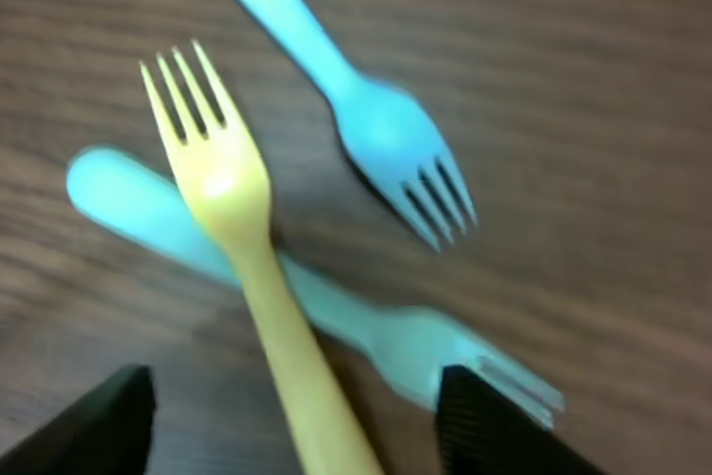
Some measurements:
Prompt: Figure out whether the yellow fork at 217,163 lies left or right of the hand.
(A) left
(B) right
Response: (A) left

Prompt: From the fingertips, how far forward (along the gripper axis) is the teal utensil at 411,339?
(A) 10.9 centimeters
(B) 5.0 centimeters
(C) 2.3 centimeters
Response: (B) 5.0 centimeters

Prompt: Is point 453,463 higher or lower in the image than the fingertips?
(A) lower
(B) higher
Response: (A) lower

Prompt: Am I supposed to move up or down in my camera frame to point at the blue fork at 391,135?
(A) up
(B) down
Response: (A) up

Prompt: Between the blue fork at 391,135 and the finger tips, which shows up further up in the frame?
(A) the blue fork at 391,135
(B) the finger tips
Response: (A) the blue fork at 391,135

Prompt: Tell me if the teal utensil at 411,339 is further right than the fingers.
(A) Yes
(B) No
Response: (A) Yes

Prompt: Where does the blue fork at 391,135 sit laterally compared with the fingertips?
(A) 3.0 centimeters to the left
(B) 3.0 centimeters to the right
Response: (B) 3.0 centimeters to the right

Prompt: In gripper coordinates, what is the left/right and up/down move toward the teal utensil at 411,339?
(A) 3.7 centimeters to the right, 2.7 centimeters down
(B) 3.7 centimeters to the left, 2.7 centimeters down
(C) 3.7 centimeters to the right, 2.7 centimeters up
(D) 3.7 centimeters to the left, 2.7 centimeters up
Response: (A) 3.7 centimeters to the right, 2.7 centimeters down

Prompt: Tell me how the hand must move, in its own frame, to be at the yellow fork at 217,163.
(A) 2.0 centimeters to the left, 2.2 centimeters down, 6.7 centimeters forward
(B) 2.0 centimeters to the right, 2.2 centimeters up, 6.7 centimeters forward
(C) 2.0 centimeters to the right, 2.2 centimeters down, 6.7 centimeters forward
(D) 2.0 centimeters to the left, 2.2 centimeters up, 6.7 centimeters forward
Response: (D) 2.0 centimeters to the left, 2.2 centimeters up, 6.7 centimeters forward

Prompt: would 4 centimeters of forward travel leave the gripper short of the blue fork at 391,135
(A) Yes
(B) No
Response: (A) Yes

